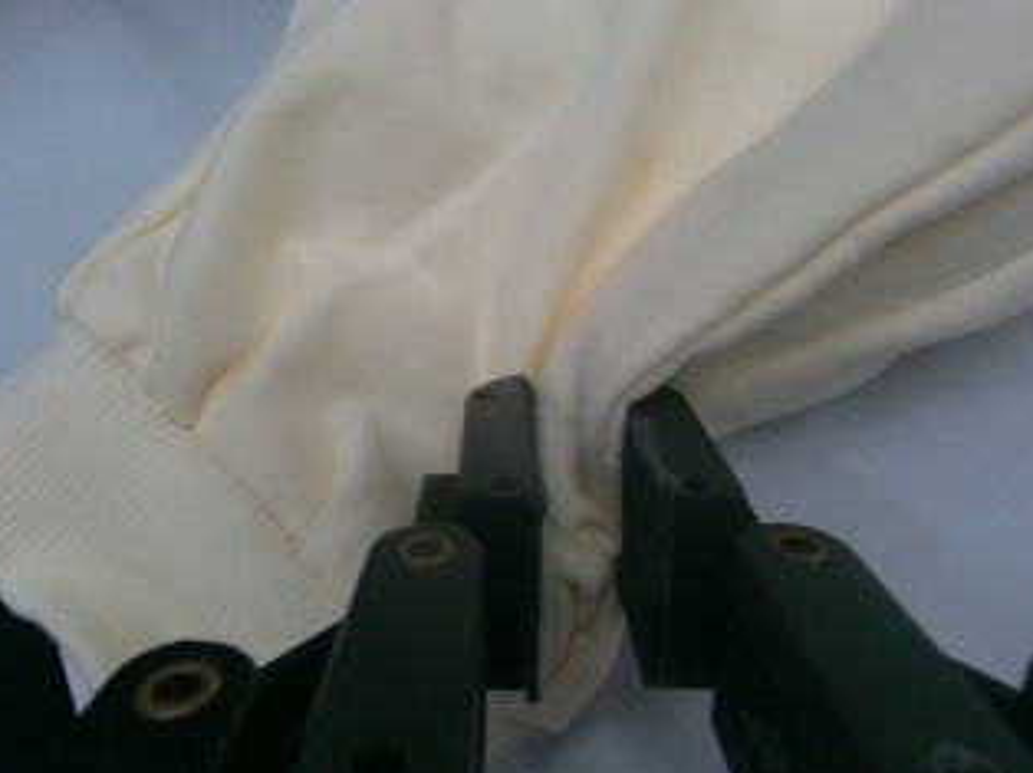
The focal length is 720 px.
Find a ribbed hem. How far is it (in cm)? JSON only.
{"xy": [64, 488], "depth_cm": 13.1}
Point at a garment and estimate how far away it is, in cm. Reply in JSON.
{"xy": [613, 199], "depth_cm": 10.8}
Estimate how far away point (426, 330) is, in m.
0.114
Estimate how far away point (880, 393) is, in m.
0.127
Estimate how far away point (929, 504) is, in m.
0.118
